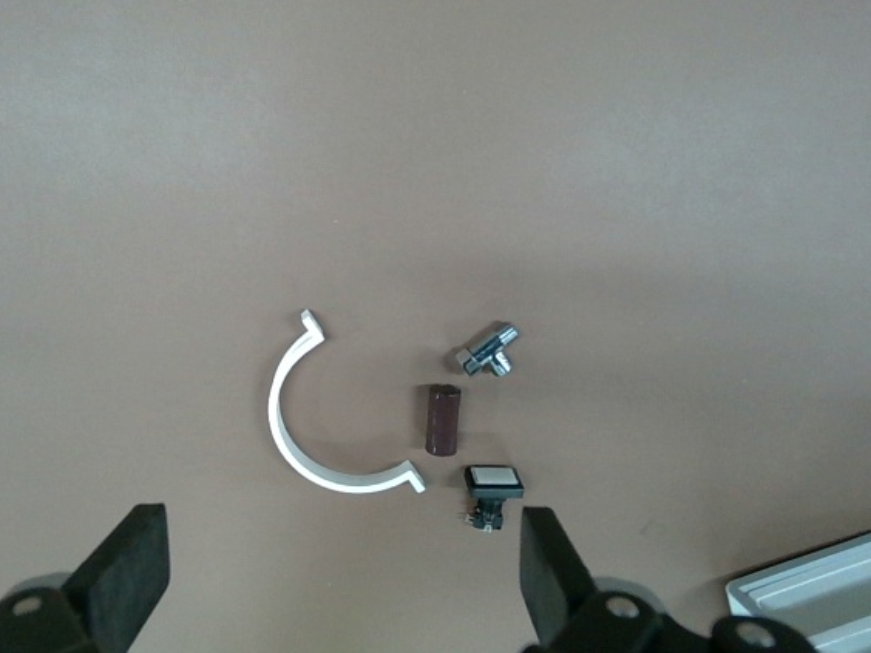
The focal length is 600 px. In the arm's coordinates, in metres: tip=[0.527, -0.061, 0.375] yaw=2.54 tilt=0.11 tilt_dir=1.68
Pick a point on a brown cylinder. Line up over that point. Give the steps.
Brown cylinder: pixel (440, 417)
Going straight down, the gripper lands at: (339, 311)
Offset right in the picture ≈ 0.088 m
Offset up in the picture ≈ -0.098 m
Picture right, in the arm's axes = (cos(yaw), sin(yaw)) = (cos(2.54), sin(2.54)) = (-0.824, 0.566)
Picture up, in the arm's axes = (-sin(yaw), cos(yaw)) = (-0.566, -0.824)
Move = offset right × picture right + offset up × picture up = 0.088 × (-0.824, 0.566) + (-0.098) × (-0.566, -0.824) = (-0.017, 0.131) m
Target = tip + move = (0.527, -0.061) + (-0.017, 0.131) = (0.510, 0.070) m
Distance to move = √((-0.017)² + 0.131²) = 0.132 m
Lined up before moving (within 0.02 m)? 0.132 ≥ 0.02, so no
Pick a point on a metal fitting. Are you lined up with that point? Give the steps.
Metal fitting: pixel (485, 351)
Going straight down, the gripper lands at: (339, 311)
Offset right in the picture ≈ 0.129 m
Offset up in the picture ≈ -0.038 m
Picture right, in the arm's axes = (cos(yaw), sin(yaw)) = (cos(2.54), sin(2.54)) = (-0.824, 0.566)
Picture up, in the arm's axes = (-sin(yaw), cos(yaw)) = (-0.566, -0.824)
Move = offset right × picture right + offset up × picture up = 0.129 × (-0.824, 0.566) + (-0.038) × (-0.566, -0.824) = (-0.085, 0.104) m
Target = tip + move = (0.527, -0.061) + (-0.085, 0.104) = (0.442, 0.043) m
Distance to move = √((-0.085)² + 0.104²) = 0.134 m
Lined up (within 0.02 m)? 0.134 ≥ 0.02, so no
